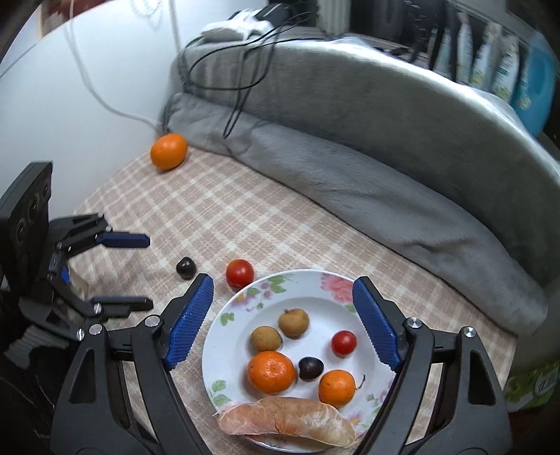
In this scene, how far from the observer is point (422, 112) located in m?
0.171

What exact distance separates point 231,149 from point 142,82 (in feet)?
0.947

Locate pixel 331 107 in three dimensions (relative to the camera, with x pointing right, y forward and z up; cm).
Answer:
(6.4, 24.5, 14.6)

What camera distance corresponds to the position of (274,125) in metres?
0.310

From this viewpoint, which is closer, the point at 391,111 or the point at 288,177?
the point at 391,111

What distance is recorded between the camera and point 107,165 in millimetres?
362

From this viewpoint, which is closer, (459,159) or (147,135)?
(459,159)

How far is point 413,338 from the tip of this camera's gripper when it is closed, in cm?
8.4

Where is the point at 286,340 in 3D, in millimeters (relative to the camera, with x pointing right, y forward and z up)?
(5, 186, -115)

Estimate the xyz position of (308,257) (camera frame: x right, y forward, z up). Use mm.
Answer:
(32, 249, -43)

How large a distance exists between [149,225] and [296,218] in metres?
0.219

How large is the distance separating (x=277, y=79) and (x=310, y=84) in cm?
5.8

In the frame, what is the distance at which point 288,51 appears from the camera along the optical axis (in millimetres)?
221

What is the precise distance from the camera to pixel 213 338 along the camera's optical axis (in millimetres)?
163

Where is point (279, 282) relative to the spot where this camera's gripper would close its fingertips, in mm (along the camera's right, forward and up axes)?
(-3, 70, -22)

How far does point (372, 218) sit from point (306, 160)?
0.114 metres

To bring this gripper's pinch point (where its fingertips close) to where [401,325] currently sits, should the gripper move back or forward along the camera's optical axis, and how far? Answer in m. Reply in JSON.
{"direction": "back", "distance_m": 0.060}

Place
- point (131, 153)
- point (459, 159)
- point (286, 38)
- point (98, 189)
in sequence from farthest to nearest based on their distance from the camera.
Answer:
point (131, 153) > point (98, 189) > point (286, 38) > point (459, 159)

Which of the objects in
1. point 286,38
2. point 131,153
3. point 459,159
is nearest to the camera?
point 459,159

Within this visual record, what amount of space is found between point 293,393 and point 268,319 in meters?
0.079

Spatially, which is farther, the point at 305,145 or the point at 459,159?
the point at 305,145

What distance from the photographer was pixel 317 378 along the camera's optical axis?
0.523 feet

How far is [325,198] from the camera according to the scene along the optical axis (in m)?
0.277

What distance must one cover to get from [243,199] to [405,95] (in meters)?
0.251

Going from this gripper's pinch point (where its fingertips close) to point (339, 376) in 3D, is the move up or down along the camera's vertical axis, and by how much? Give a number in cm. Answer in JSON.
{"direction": "down", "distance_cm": 9.0}

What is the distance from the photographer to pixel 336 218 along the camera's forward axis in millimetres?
283

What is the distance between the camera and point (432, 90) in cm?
14.6
